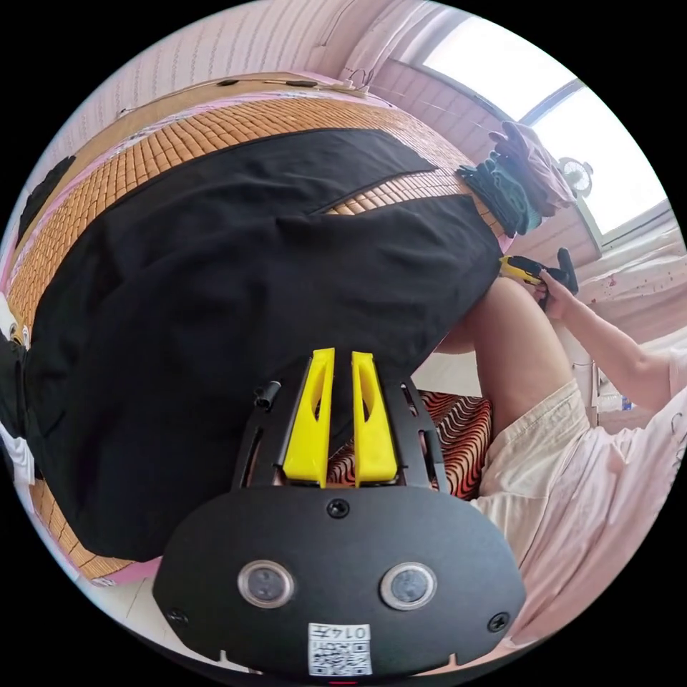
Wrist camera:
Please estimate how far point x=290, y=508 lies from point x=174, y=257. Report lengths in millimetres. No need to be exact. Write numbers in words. two hundred sixty-two millimetres
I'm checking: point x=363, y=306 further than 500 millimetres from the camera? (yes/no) no
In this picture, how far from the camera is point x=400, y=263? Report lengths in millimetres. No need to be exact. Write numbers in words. two hundred sixty millimetres
